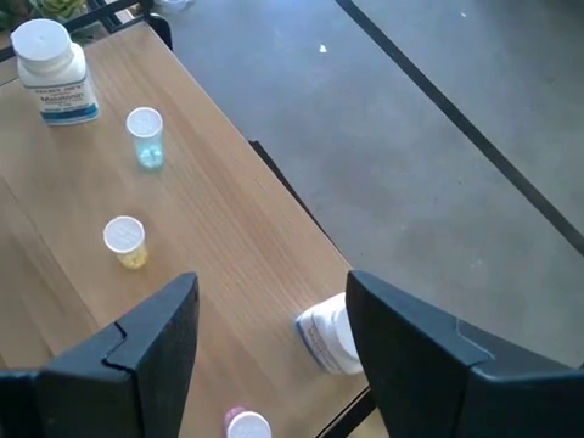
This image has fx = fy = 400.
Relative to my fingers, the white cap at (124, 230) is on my left.
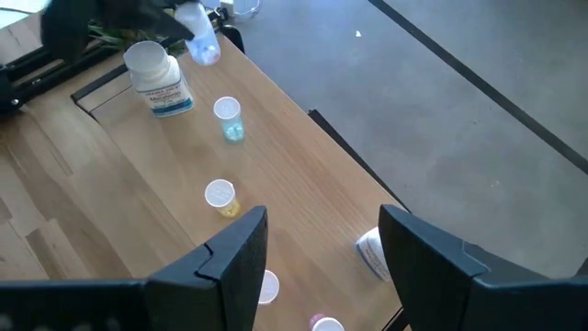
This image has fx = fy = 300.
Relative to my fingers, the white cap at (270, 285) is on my left.
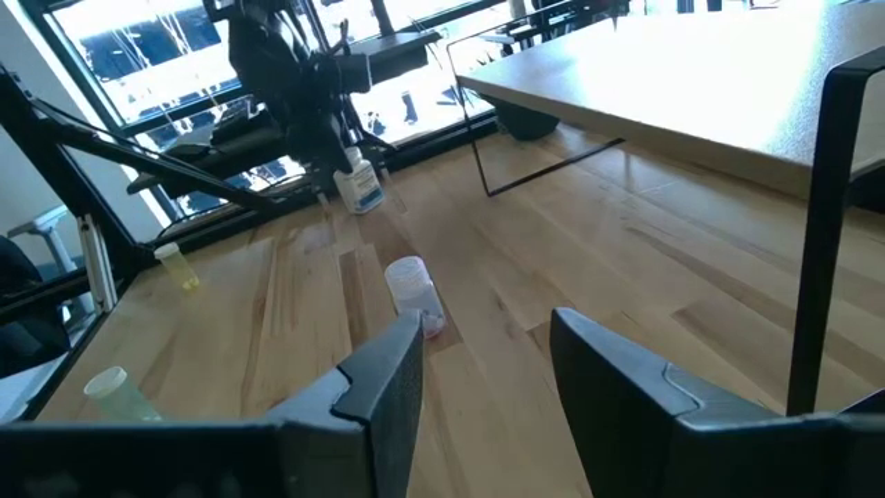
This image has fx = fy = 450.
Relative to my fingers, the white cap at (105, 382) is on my left.
